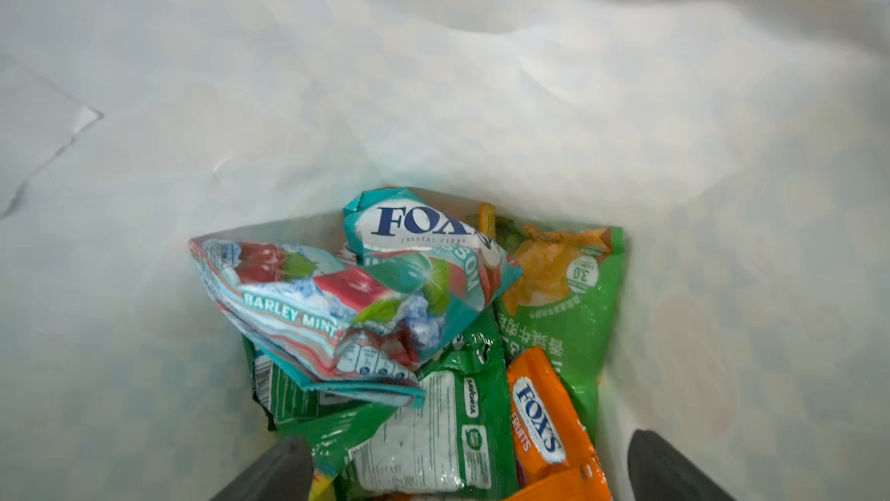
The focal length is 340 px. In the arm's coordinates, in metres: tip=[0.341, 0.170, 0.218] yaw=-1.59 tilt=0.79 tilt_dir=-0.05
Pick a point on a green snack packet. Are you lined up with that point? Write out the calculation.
Green snack packet: pixel (441, 448)
Where the gripper would land if lowered vertically: (460, 412)
Gap right in the image ≈ -0.010 m
Gap up in the image ≈ -0.016 m
Image right, in the arm's axes = (cos(yaw), sin(yaw)) = (cos(-1.59), sin(-1.59)) = (-0.019, -1.000)
Image up, in the arm's axes = (-sin(yaw), cos(yaw)) = (1.000, -0.019)
Move = gap right × image right + gap up × image up = -0.010 × (-0.019, -1.000) + (-0.016) × (1.000, -0.019) = (-0.016, 0.010) m
Goal = tip + move = (0.341, 0.170) + (-0.016, 0.010) = (0.325, 0.180) m
Distance to move = √((-0.016)² + 0.010²) = 0.019 m
Lined up (within 0.02 m)? 0.019 < 0.02, so yes
